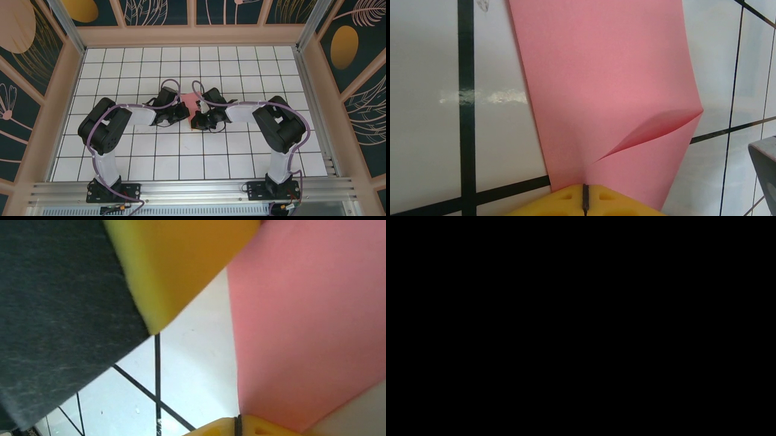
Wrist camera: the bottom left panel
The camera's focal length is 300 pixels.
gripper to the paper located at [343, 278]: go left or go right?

Right.

